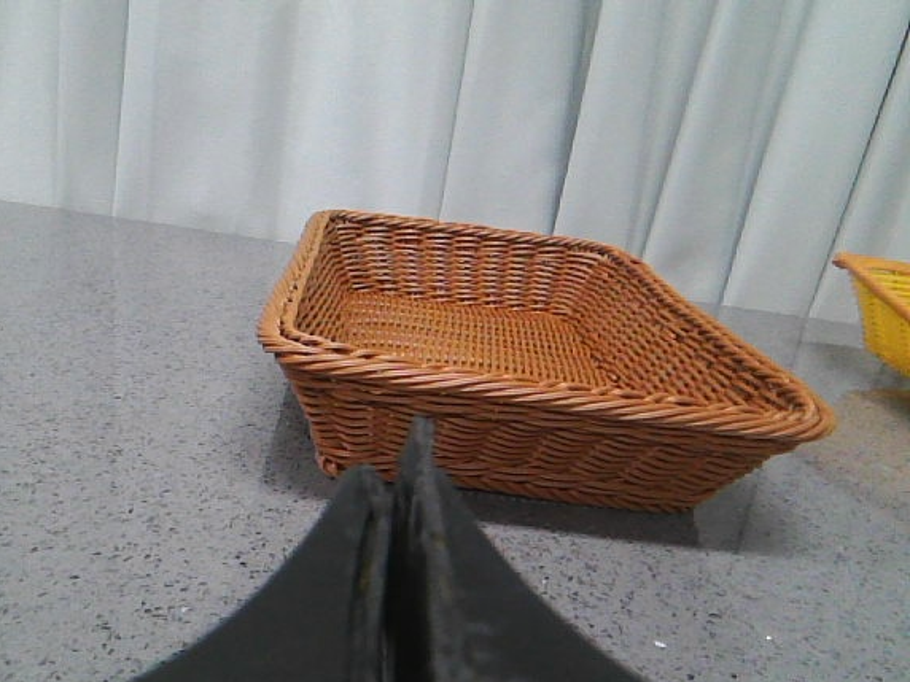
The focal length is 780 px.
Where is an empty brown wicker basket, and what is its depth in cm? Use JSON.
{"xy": [527, 415], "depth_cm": 30.2}
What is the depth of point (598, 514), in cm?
35.0
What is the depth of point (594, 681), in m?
0.06
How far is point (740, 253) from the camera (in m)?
0.80
